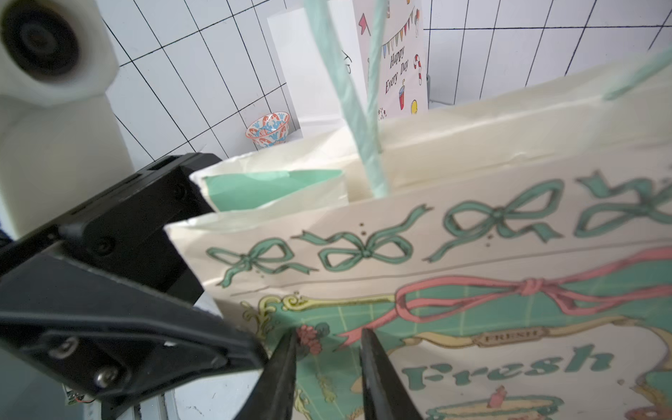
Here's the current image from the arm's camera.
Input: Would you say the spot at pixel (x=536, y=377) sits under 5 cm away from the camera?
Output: Nope.
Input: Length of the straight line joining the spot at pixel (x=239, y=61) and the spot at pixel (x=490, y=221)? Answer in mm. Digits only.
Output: 639
